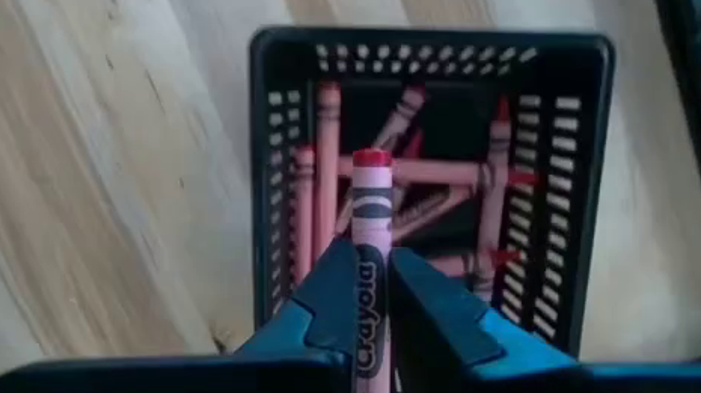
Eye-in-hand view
Q: So which is further, the spot at (131, 27) or the red crayon @ (370, 232)? Tell me briefly.
A: Probably the spot at (131, 27).
Q: Let me know the depth of the spot at (477, 8). (in mm) A rough figure will do. Tell me briefly.
A: Roughly 198 mm from the viewpoint.
Q: So how far away from us is the spot at (285, 8) in this picture? (in mm) A rough figure will do. Tell me briefly.
A: It's roughly 196 mm from the lens.
Q: Pick the nearer of the spot at (501, 259) and the spot at (370, 313). Tell me briefly.
A: Should be the spot at (370, 313).
Q: What's the distance between the spot at (68, 47) and the red crayon @ (370, 232)? (in mm) A rough figure will do. Tell me briefly.
A: They're about 170 mm apart.
Q: is the spot at (240, 2) further away than 400 mm from cam
Return a boolean.
A: False
Q: For the log: distance between the spot at (370, 313) and the spot at (477, 8)? (in mm) A rough figure will do. Tell me briefly.
A: roughly 151 mm
Q: Along the viewing direction, how far away is the spot at (68, 47)? (in mm) A rough figure will do. Tell me briefly.
A: Approximately 196 mm.
